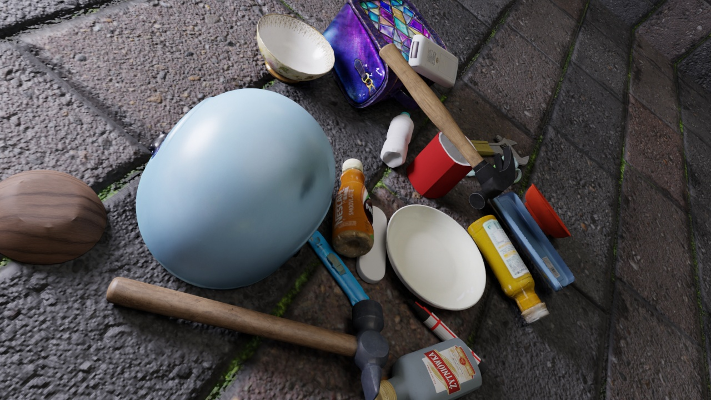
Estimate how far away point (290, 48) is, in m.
0.855
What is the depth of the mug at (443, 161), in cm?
90.1
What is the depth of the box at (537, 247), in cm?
94.3
